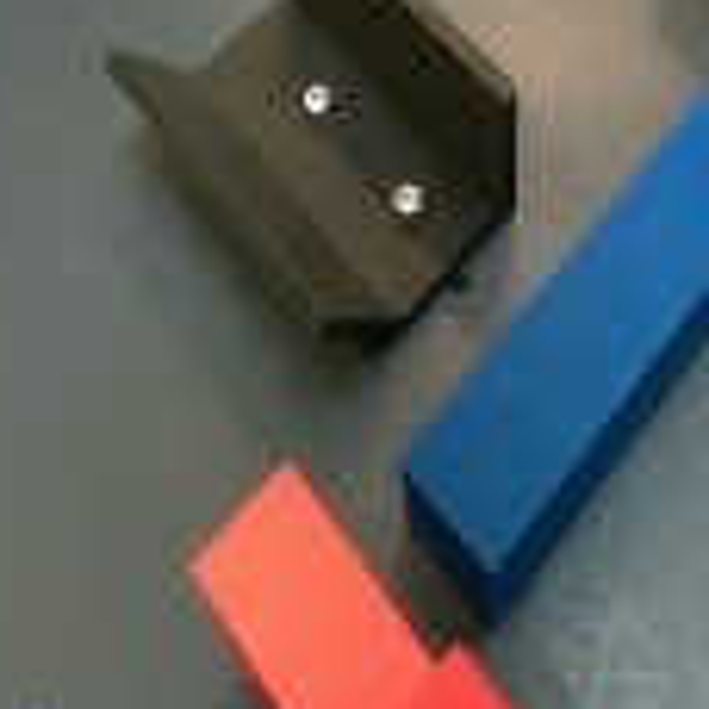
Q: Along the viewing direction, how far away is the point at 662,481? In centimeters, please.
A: 30.1 centimeters
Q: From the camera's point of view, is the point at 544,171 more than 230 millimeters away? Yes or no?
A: Yes
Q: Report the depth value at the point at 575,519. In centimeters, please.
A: 30.0 centimeters
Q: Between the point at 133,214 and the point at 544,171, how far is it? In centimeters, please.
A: 15.1 centimeters
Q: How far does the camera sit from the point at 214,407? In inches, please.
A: 13.1 inches
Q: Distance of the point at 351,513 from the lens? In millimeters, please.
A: 312 millimeters
